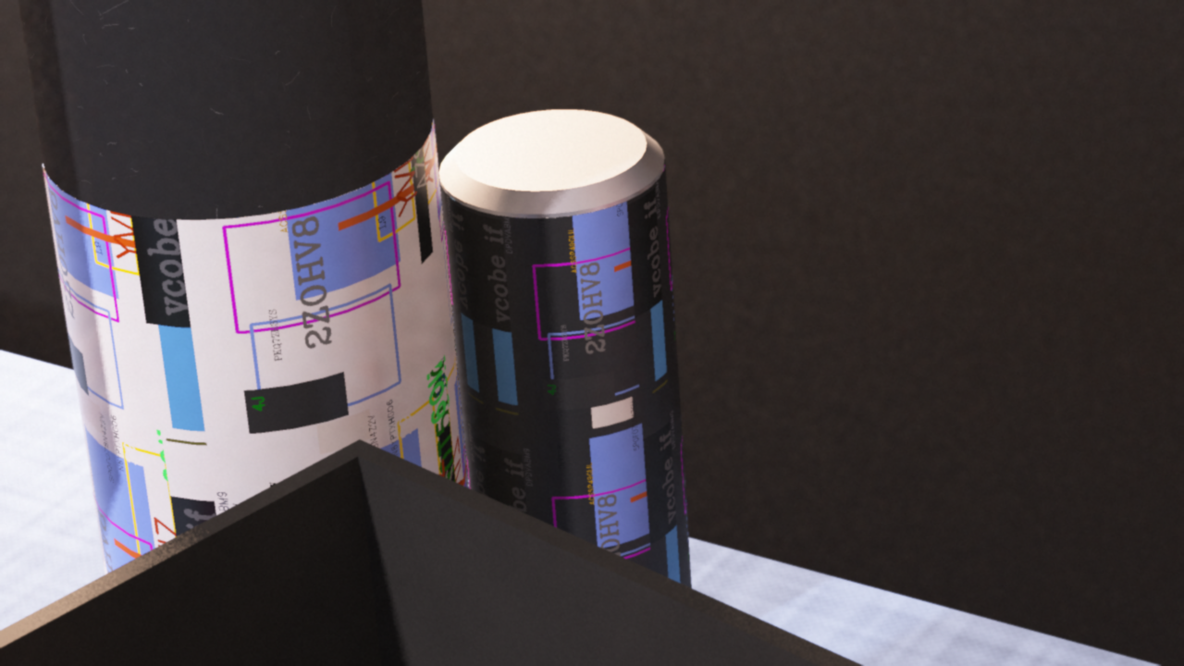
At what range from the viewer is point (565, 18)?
3.607 ft

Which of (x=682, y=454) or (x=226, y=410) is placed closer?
(x=226, y=410)

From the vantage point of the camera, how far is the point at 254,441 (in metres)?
0.776

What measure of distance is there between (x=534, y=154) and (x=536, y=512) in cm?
8.7

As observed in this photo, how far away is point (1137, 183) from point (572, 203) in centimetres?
26.4

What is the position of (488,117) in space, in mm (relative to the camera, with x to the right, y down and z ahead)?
(-33, -70, 1135)

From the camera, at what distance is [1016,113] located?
102.2 cm

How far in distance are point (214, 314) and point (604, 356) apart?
0.103m

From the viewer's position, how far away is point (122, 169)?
0.751 metres

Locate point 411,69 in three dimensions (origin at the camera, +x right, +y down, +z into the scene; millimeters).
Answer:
(-40, -58, 767)

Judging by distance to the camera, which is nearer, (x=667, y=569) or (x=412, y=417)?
(x=412, y=417)

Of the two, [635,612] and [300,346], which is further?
[300,346]

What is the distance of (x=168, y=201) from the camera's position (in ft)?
2.461

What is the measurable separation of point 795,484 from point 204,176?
42.0 centimetres

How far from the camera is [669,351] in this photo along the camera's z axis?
0.836 m

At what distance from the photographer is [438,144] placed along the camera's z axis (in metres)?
1.152

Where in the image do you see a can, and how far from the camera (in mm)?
[570, 329], 814 mm

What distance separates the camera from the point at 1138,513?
1.060 metres
